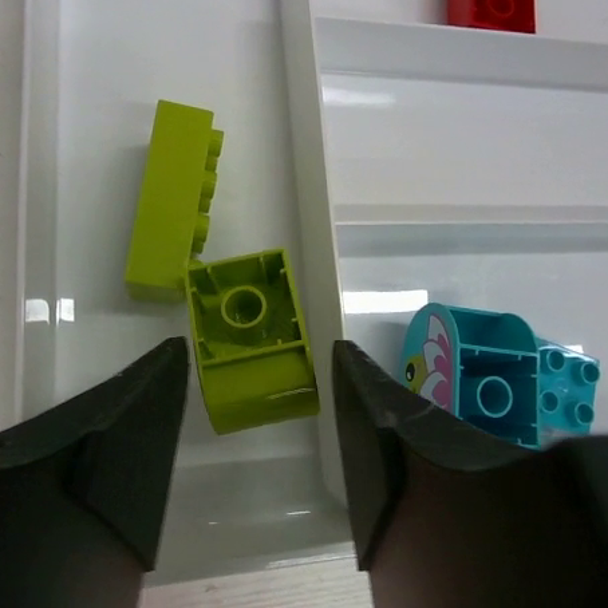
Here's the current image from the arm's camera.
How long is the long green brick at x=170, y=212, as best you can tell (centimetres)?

6.6 centimetres

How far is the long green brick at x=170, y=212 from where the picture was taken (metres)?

0.168 metres

